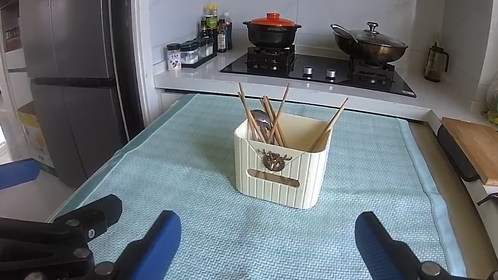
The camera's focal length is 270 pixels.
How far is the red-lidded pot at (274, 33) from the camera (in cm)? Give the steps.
True size ≈ 20.3 cm
Opposite edges: (247, 31), (296, 31)
Size in the image = 296 - 247 = 49 px
Distance = focal length * true size / size in the image = 270 * 20.3 / 49 = 111.9 cm
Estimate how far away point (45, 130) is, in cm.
127.8
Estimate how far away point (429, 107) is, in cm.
80.8
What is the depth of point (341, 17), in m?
1.241
